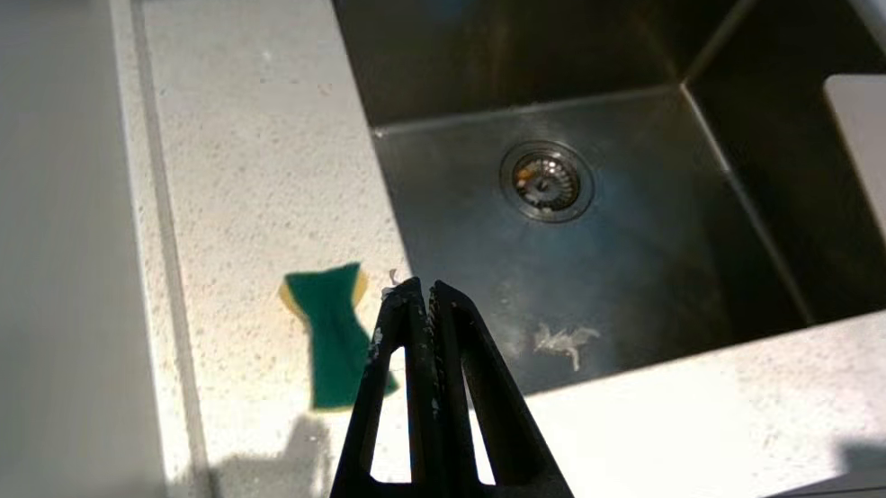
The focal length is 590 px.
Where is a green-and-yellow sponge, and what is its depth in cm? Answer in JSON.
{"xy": [335, 342], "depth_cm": 37.2}
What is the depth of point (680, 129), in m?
0.746
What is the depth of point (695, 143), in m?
0.739
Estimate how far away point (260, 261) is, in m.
0.396
